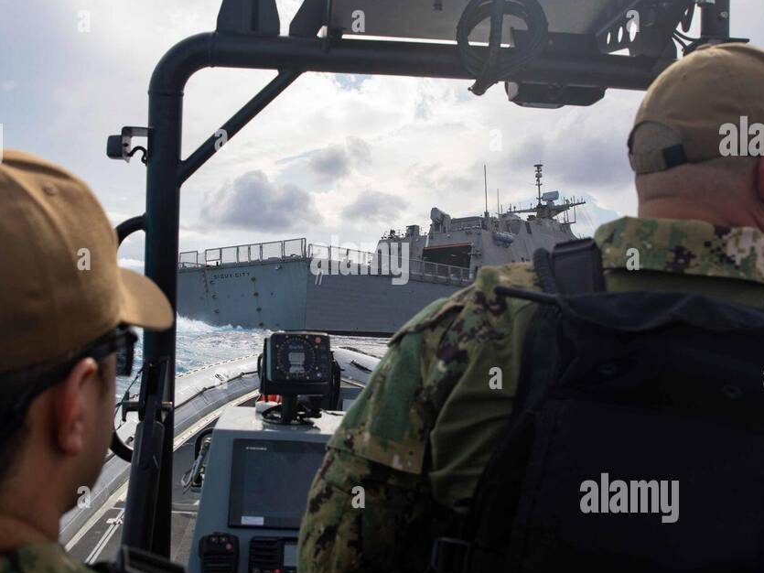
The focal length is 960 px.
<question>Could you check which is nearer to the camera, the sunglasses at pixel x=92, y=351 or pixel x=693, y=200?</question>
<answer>The sunglasses at pixel x=92, y=351 is nearer the lens.</answer>
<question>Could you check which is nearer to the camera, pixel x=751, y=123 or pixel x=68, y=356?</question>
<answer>Pixel x=68, y=356 is nearer the lens.</answer>
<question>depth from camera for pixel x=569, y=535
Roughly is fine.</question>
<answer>It's roughly 31 inches from the lens.</answer>
